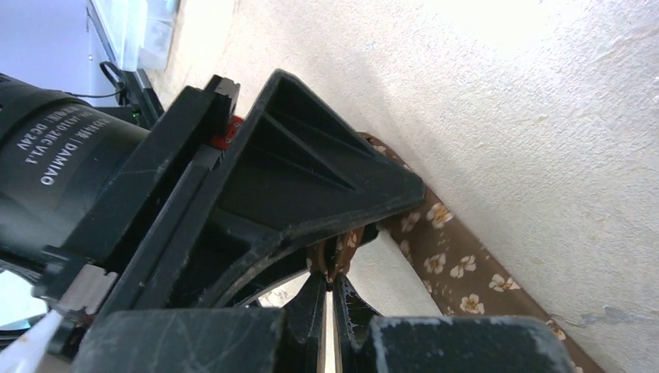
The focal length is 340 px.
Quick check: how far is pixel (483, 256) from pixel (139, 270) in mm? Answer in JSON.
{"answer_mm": 127}
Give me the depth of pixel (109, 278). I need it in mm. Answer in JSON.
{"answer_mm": 74}
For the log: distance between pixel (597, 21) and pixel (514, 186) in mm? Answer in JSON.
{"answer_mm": 61}
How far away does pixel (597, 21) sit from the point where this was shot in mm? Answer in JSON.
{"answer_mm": 107}
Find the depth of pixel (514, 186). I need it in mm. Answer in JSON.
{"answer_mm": 134}
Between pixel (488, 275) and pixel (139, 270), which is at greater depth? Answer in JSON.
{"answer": "pixel (488, 275)"}
